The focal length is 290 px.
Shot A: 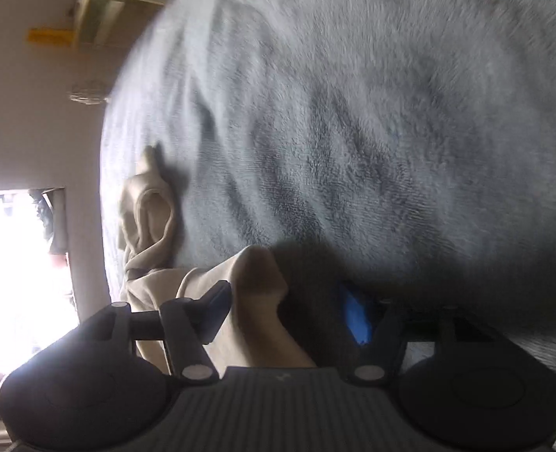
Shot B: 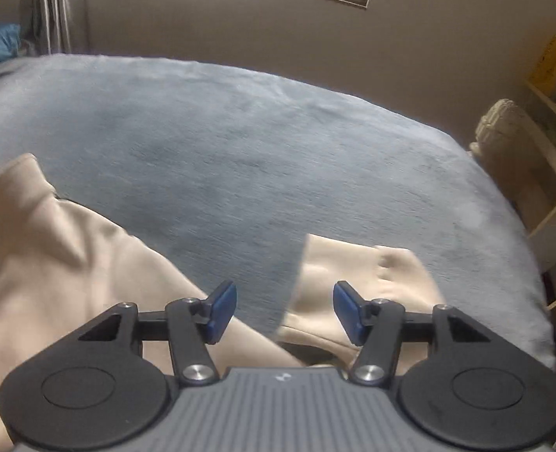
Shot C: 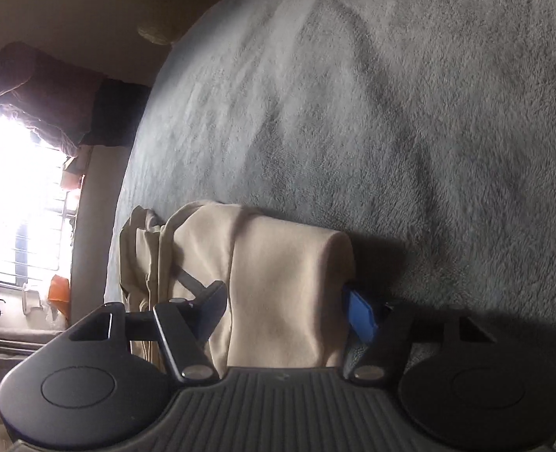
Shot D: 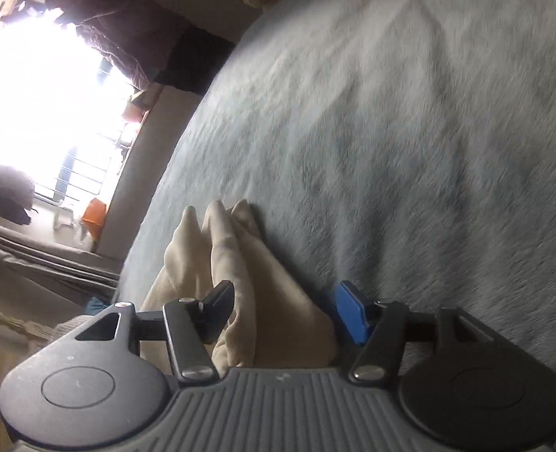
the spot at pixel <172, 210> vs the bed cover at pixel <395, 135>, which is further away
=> Between the spot at pixel <172, 210> and the bed cover at pixel <395, 135>, the object deeper in the scene is the spot at pixel <172, 210>.
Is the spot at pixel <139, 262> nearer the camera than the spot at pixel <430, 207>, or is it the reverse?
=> Between the spot at pixel <430, 207> and the spot at pixel <139, 262>, the nearer to the camera turns out to be the spot at pixel <430, 207>.
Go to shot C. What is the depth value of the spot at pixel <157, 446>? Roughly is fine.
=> Relative to the camera, the spot at pixel <157, 446> sits at a depth of 4cm.
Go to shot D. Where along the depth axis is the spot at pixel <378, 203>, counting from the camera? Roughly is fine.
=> The distance from the camera to the spot at pixel <378, 203> is 22cm.
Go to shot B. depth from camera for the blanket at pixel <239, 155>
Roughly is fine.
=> The camera is separated from the blanket at pixel <239, 155> by 32cm.
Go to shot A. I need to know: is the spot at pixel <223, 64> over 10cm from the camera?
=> yes
